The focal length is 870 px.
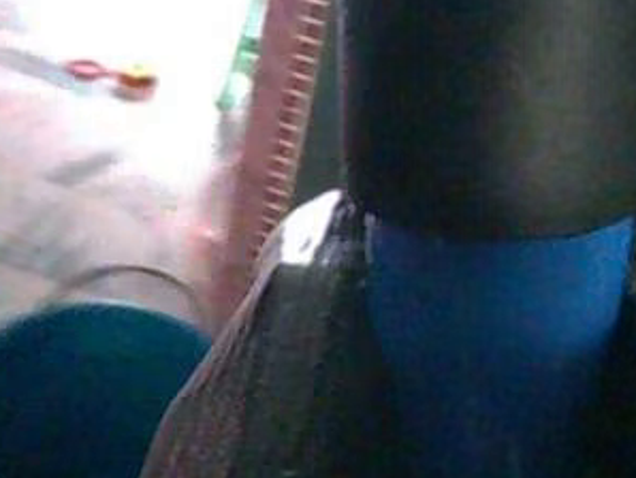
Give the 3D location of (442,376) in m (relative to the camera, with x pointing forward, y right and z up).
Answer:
(0.068, 0.010, -0.011)

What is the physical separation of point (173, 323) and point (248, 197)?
14.9 centimetres

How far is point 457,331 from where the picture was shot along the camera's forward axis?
6.5 centimetres

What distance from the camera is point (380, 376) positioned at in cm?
6.6

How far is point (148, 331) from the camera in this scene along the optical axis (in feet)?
2.954

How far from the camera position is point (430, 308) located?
6.5 cm

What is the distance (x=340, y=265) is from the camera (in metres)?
0.068

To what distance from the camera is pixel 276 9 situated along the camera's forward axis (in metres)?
0.833

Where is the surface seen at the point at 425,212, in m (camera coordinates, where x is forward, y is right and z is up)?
(0.061, 0.008, 0.002)

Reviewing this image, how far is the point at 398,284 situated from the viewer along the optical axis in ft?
0.212

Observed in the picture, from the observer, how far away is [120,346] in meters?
0.913

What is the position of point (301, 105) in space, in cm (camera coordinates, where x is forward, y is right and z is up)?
(79.3, -1.3, 12.3)

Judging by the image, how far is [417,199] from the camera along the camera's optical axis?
0.060 meters

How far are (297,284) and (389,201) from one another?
0.013 meters
